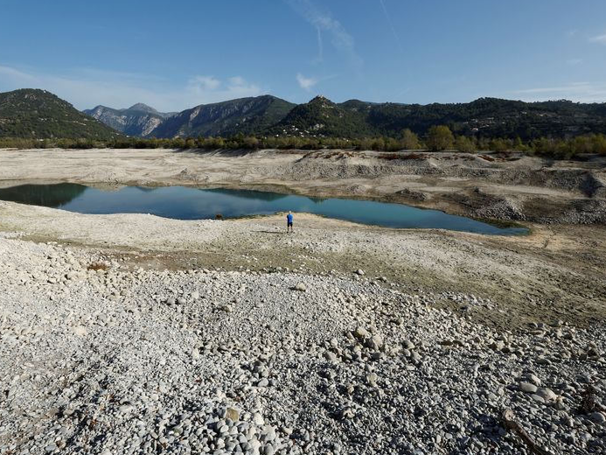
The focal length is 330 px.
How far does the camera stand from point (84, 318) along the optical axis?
11690 mm

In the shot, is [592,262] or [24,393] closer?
[24,393]

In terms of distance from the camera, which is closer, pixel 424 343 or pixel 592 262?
pixel 424 343

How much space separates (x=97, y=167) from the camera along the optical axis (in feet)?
223

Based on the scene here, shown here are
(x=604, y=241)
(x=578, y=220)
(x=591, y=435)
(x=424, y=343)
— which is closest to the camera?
(x=591, y=435)

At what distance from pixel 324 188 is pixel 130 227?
3376cm

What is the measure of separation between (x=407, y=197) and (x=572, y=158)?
35187 millimetres

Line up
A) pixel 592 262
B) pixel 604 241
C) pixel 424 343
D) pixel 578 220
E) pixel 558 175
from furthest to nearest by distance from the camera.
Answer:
pixel 558 175
pixel 578 220
pixel 604 241
pixel 592 262
pixel 424 343

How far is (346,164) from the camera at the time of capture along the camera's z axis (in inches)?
2577

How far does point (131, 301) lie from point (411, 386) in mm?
11051

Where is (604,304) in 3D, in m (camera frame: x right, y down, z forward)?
(14.97, 3.79, 15.84)

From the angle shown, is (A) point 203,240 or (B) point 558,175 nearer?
(A) point 203,240

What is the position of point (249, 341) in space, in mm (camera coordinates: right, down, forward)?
(-1822, 3914, 11219)

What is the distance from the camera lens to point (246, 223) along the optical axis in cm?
3000

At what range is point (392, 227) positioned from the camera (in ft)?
109

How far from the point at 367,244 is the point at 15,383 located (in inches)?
776

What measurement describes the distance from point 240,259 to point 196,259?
2.57m

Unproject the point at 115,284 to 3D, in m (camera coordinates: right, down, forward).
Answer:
(-8.35, 2.56, 14.72)

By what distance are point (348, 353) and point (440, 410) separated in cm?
328

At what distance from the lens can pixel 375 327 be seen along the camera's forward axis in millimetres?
12653

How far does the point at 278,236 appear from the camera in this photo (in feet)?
82.5

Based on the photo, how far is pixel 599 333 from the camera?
12879mm

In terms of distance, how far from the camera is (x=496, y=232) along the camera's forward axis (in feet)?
103
